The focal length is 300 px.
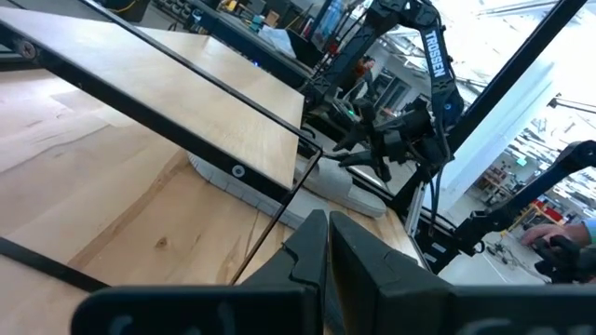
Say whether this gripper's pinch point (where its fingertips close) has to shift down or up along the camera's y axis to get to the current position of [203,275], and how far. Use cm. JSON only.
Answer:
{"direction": "down", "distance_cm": 6.7}

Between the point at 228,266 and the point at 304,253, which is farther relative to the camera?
the point at 228,266

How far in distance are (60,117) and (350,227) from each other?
32.6cm

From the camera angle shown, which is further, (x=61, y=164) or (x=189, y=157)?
(x=189, y=157)

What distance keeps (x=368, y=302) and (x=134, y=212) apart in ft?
0.810

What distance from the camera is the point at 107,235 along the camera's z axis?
0.226 metres

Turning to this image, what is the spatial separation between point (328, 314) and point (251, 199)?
0.151 metres

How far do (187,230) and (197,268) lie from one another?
0.040 m

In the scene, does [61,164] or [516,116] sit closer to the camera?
[61,164]

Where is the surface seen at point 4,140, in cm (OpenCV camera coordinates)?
(-23.6, -2.4, 23.8)

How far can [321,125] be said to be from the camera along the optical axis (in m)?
0.774

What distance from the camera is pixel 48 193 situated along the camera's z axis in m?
0.226

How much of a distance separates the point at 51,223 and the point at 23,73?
199 mm

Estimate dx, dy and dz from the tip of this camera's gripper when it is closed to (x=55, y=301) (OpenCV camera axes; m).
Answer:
(-0.155, 0.059, 0.067)

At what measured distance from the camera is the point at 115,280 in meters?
0.204

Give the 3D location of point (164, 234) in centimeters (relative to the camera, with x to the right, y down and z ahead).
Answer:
(-11.6, 5.5, 25.6)

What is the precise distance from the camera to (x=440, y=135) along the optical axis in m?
0.570

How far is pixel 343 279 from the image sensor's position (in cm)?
8.3

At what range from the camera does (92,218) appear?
9.03 inches

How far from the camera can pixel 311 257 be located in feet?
0.228

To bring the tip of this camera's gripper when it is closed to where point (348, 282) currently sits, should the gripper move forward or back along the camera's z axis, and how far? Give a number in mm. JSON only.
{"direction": "back", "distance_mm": 32}

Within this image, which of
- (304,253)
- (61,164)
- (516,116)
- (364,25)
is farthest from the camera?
(516,116)

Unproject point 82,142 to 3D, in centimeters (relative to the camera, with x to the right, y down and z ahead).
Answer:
(-20.6, -2.6, 28.1)

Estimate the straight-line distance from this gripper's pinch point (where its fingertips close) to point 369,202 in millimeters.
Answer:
455

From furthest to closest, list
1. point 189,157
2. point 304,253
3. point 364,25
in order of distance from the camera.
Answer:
1. point 364,25
2. point 189,157
3. point 304,253

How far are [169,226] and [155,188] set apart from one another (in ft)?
0.154

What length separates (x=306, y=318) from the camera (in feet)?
0.116
